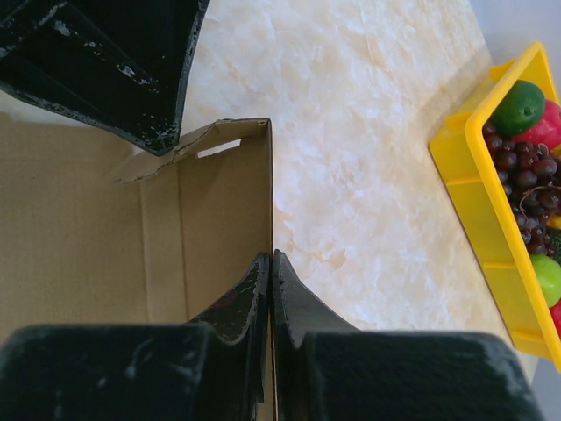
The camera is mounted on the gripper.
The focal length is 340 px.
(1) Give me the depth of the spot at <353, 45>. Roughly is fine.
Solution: Maybe 33 centimeters.
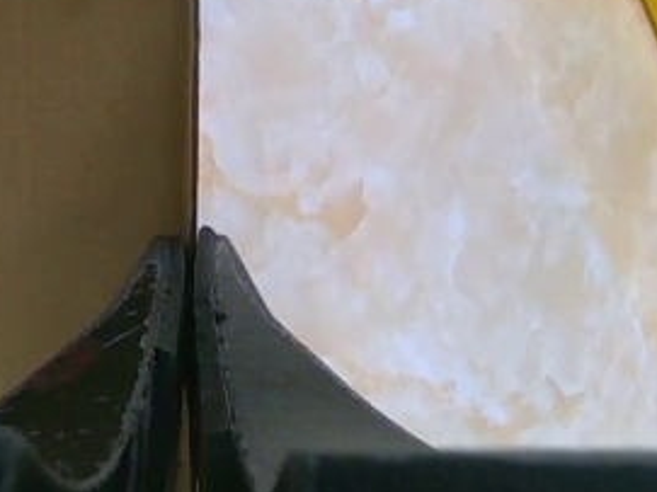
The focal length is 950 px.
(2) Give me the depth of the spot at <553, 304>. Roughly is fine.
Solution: Maybe 37 centimeters.
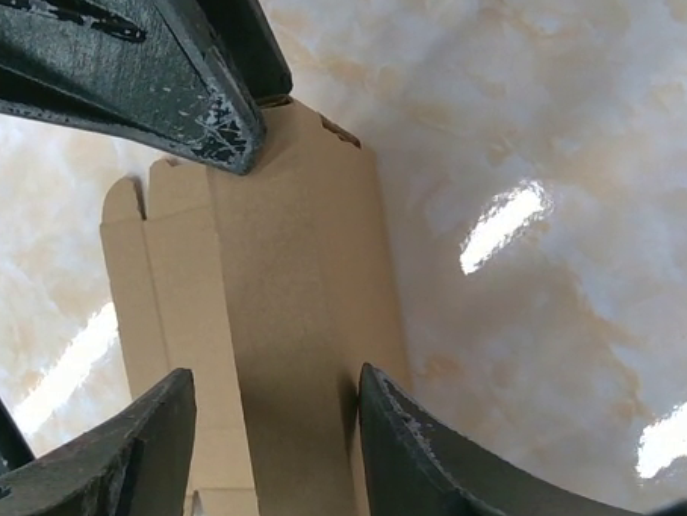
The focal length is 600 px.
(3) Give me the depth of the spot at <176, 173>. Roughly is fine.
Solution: Maybe 25 centimeters.
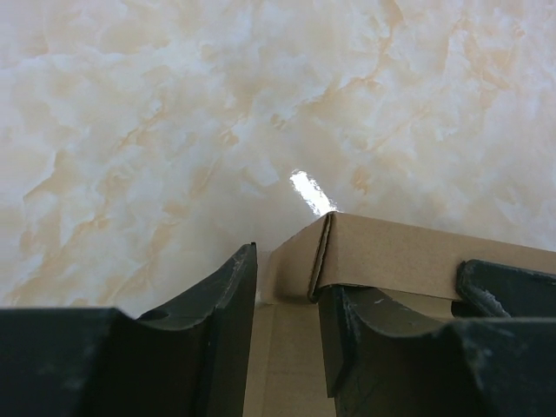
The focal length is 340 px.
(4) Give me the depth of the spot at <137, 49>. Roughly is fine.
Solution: Maybe 17 centimeters.
